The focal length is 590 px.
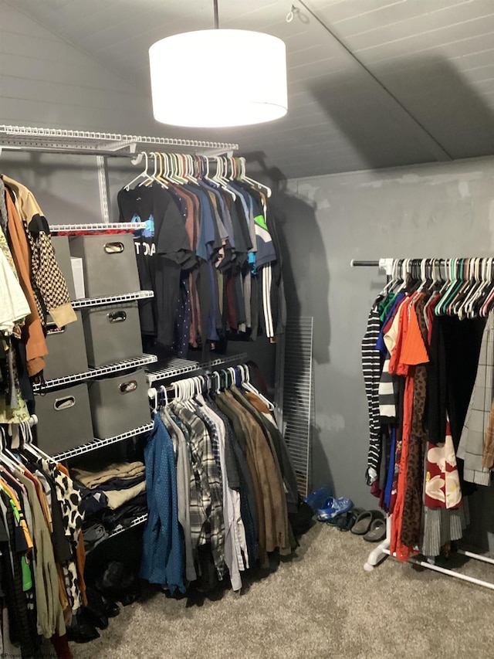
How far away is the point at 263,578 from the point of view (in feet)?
9.20

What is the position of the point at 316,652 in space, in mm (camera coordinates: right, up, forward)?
(270, -1259, 2320)

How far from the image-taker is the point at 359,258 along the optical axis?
324 cm

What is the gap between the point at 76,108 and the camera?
8.84 ft

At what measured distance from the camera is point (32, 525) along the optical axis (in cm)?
209

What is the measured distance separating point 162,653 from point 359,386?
1682 millimetres

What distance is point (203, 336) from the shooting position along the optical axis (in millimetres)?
2660

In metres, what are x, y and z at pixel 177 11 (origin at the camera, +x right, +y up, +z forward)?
(-0.26, 1.17, 2.19)

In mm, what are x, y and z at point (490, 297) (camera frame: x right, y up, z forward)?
(969, 126, 2365)

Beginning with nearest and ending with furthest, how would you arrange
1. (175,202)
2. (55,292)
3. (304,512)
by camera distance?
1. (55,292)
2. (175,202)
3. (304,512)

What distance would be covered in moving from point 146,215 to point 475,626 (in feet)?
7.24

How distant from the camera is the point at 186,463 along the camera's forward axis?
2.58 m

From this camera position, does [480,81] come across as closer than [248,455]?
Yes

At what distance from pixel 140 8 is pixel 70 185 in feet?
2.75

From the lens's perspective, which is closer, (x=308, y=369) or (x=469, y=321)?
(x=469, y=321)

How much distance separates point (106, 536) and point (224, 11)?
6.88 feet

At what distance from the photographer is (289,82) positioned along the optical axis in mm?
2488

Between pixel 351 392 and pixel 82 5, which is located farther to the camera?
pixel 351 392

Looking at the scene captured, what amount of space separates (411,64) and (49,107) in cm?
153

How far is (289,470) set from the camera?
2.90 m

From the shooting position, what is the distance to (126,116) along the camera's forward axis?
2.87 m

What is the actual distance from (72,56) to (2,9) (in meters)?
0.32

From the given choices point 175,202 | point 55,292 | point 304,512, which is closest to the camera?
point 55,292
